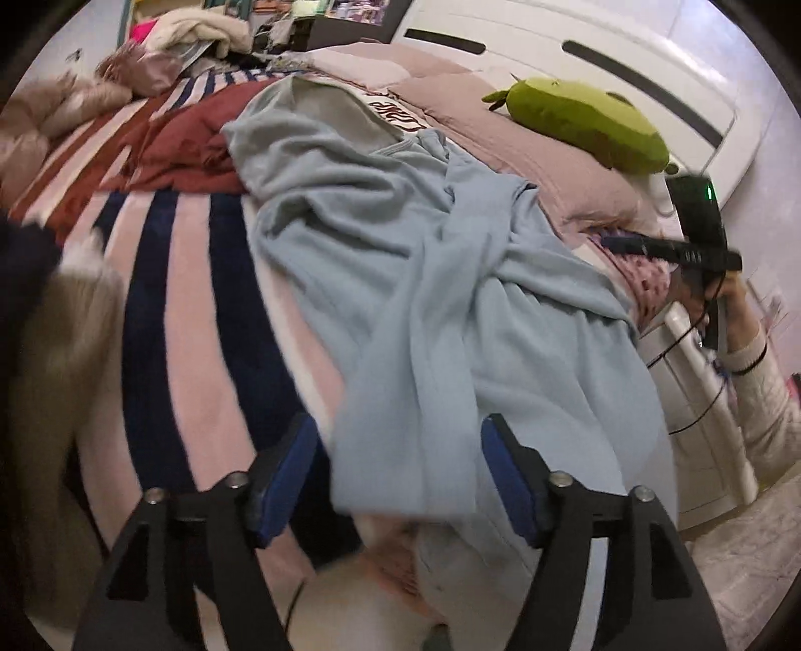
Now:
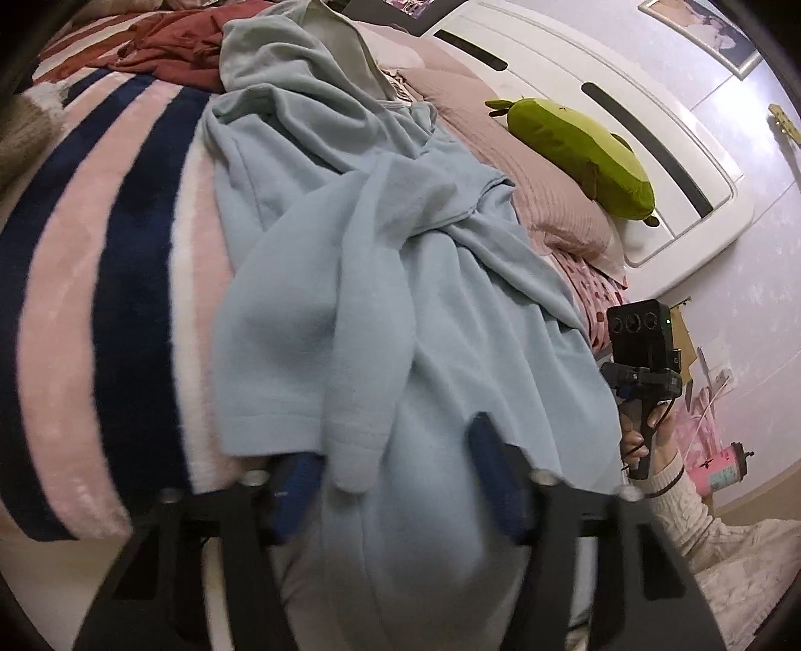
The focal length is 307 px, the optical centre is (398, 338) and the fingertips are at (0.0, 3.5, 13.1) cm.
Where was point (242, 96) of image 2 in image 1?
[279, 208]
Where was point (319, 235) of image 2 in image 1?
[400, 339]
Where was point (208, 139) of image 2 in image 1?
[268, 260]
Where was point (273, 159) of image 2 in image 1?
[335, 266]
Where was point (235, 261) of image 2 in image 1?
[347, 378]
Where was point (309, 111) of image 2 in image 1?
[345, 203]
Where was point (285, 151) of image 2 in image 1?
[342, 256]
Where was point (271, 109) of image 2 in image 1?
[308, 209]
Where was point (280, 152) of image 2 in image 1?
[338, 259]
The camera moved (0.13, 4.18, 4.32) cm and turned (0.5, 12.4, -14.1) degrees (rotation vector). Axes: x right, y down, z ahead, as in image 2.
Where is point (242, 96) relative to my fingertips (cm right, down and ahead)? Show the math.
In image 1: (279, 208)
Lens distortion: too large to triangulate
Depth: about 13.2 cm
Right of the camera: about -10.1 cm
Down from the camera: about -15.6 cm
Offset = (right, down, depth) - fingertips = (-10.1, -15.6, 13.2) - (0.0, 3.5, 13.1) = (-10.1, -19.1, 0.1) cm
Between the fingers? no
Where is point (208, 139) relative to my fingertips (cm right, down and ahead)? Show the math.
In image 1: (268, 260)
Lens distortion: too large to triangulate
Depth: about 12.7 cm
Right of the camera: about -11.3 cm
Down from the camera: about -11.8 cm
Offset = (right, down, depth) - fingertips = (-11.3, -11.8, 12.7) - (0.0, 3.5, 13.1) = (-11.3, -15.3, -0.4) cm
Between the fingers? no
